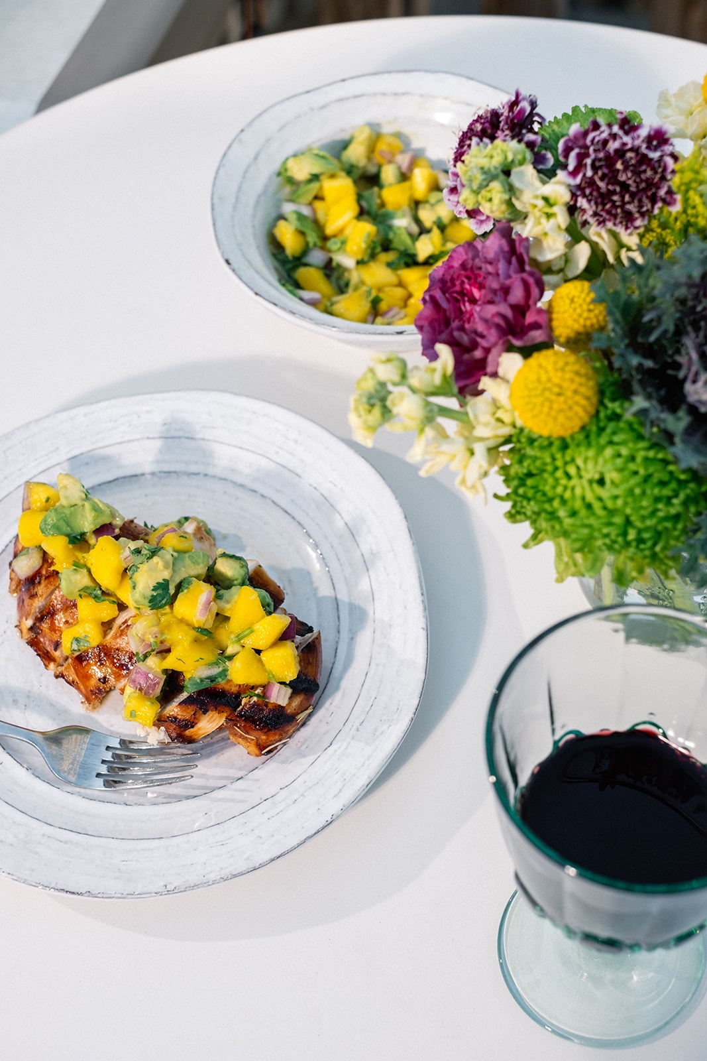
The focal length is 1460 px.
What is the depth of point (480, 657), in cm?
89.0
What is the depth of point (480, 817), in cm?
83.6
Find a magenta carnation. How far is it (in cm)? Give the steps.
Position in the image: (482, 306)
Edge pixels: (457, 386), (512, 231)
Size in pixels = √((512 - 457)² + (386 - 231)²) = 164 px
Actual size ≈ 7.7 cm
Distance = focal length × actual size / size in pixels = 1460 × 7.7 / 164 = 68.5 cm
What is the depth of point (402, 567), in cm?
87.7
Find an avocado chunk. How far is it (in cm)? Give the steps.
Position in the image: (76, 512)
Edge pixels: (44, 512), (118, 512)
Size in pixels = 118 - 44 = 74 px
Actual size ≈ 4.3 cm
Distance = focal length × actual size / size in pixels = 1460 × 4.3 / 74 = 84.8 cm
